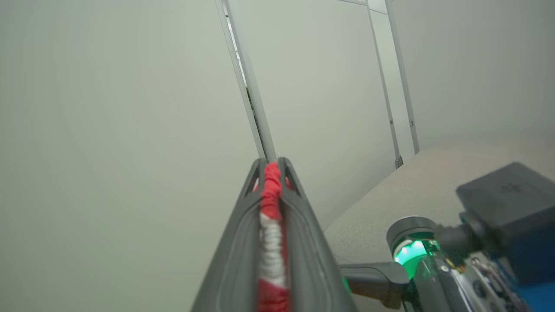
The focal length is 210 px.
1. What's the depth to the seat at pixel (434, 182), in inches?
Approximately 27.5 inches
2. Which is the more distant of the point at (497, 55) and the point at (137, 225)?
The point at (497, 55)
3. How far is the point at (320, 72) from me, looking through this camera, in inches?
Approximately 39.6 inches
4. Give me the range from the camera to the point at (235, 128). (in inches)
Approximately 28.7 inches
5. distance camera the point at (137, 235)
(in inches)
Approximately 21.1 inches
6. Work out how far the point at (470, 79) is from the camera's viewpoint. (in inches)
Approximately 40.1 inches
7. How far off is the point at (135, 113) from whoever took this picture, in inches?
Approximately 21.4 inches
